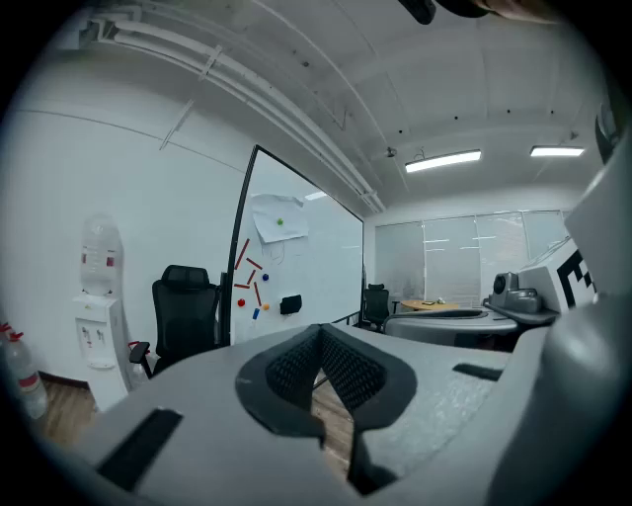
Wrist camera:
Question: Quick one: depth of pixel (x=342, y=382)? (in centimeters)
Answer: Roughly 7.7 cm from the viewpoint.

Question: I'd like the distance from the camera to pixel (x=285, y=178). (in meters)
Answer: Looks like 0.715 m.

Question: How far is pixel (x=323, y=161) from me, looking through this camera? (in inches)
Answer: The depth is 77.0 in.

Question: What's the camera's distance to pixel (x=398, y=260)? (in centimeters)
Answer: 302.4 cm or so.

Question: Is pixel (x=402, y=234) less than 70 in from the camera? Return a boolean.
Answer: False

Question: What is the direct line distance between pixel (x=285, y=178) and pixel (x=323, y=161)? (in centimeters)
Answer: My estimate is 156.4 cm.

